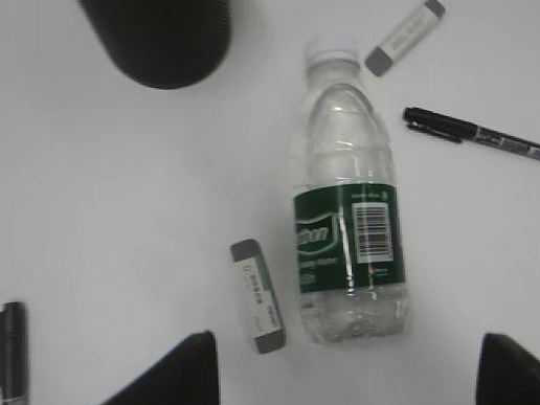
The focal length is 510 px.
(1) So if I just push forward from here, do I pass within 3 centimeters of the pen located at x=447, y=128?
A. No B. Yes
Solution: A
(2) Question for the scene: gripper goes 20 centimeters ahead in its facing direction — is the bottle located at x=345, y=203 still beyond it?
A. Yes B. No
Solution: B
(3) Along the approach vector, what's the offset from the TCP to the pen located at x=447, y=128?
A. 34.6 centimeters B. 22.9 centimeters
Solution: B
